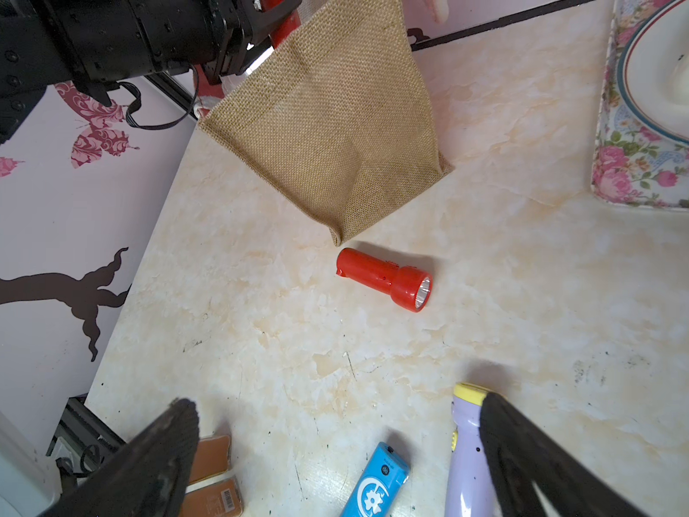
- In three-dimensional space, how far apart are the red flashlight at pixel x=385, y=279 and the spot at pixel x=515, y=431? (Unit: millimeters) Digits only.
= 263
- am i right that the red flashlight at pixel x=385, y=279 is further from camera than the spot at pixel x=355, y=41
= Yes.
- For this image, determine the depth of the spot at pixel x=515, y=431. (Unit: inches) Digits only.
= 3.2
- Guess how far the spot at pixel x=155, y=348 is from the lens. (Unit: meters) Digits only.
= 0.555
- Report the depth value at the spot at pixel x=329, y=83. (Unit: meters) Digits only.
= 0.246
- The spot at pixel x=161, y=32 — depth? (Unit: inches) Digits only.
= 9.1
